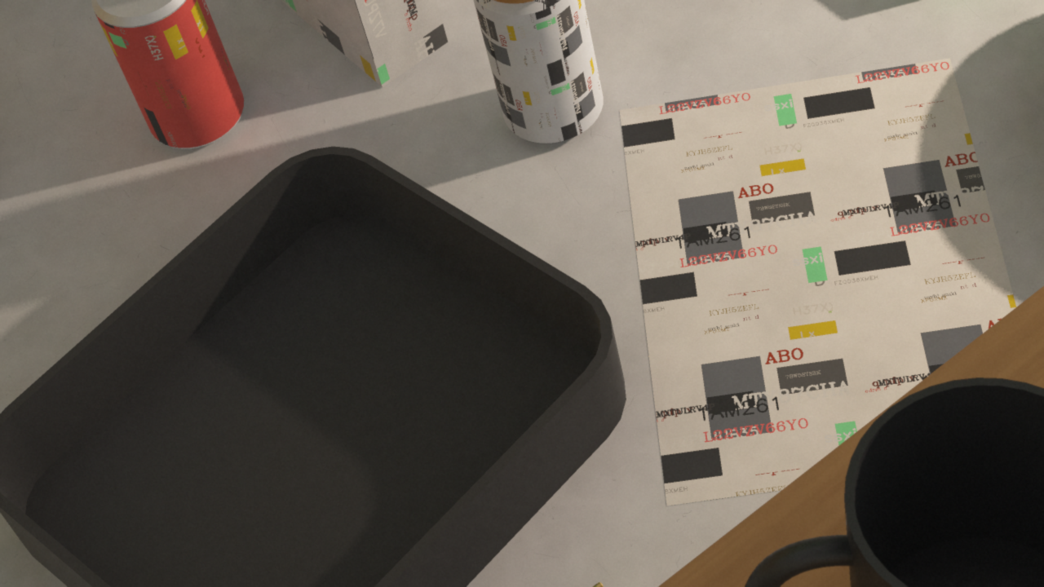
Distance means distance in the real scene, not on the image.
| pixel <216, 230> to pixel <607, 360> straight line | 10.2 inches |
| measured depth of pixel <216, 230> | 46.3 inches |
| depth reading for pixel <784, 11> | 50.9 inches |
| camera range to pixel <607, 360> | 42.3 inches |
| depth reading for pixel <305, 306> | 47.4 inches |
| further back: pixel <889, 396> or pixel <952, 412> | pixel <889, 396> |
